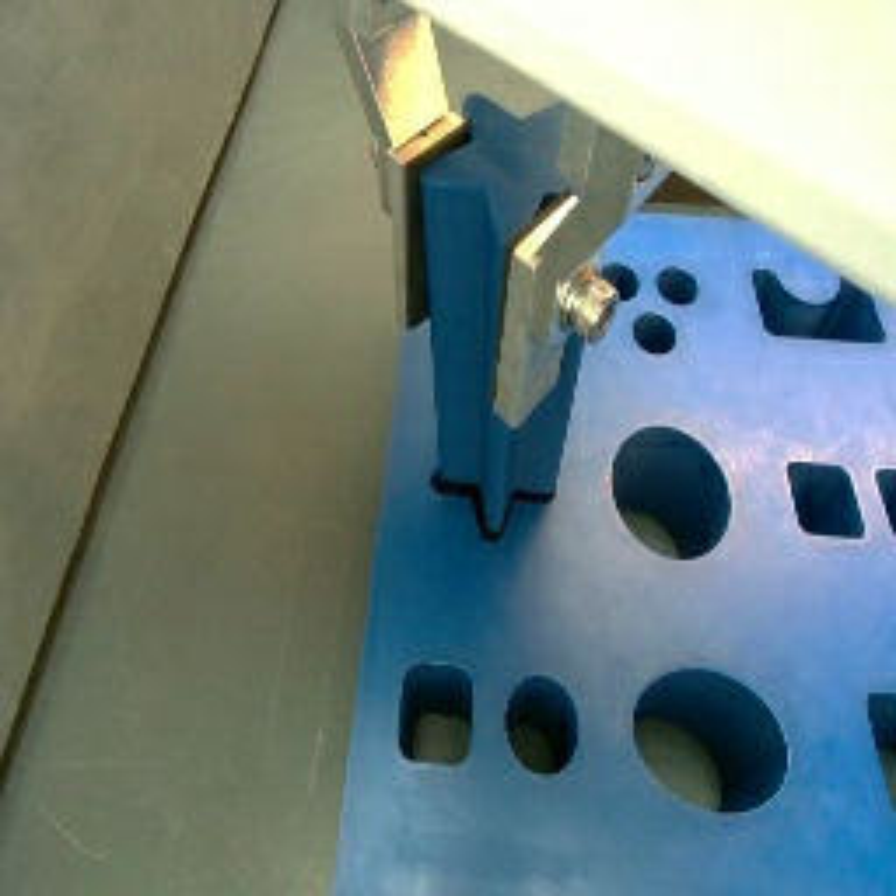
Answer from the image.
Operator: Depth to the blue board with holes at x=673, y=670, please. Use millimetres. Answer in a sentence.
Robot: The blue board with holes at x=673, y=670 sits 176 millimetres from the camera.
